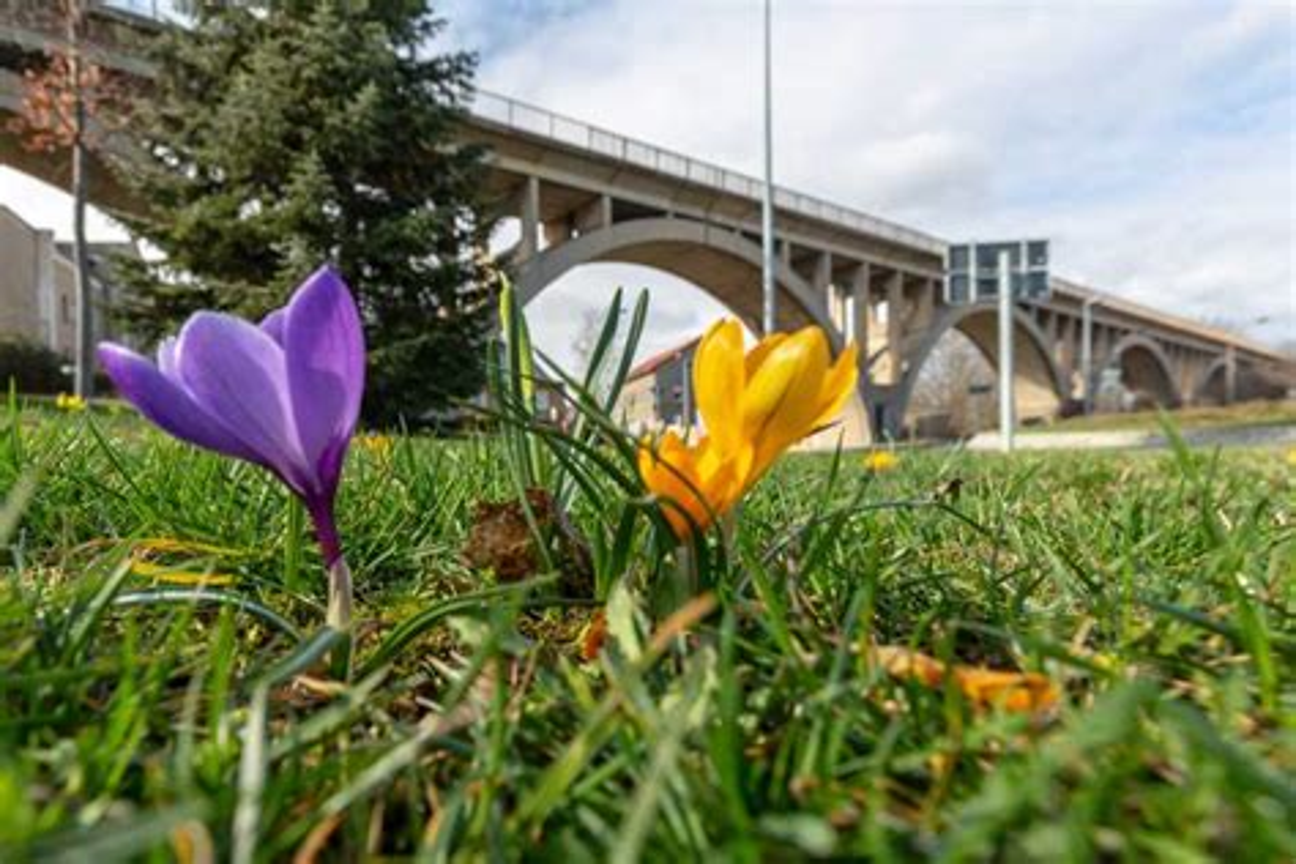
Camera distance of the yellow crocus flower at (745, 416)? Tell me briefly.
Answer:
Maybe 0.223 meters.
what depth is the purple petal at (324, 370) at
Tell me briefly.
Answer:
0.214 meters or so.
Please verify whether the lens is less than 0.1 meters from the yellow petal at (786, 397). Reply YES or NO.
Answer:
NO
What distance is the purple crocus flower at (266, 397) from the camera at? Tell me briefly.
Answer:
Around 0.214 meters.
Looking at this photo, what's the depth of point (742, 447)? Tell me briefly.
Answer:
It's 0.224 meters away.
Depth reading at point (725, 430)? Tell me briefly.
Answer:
0.227 meters, roughly.
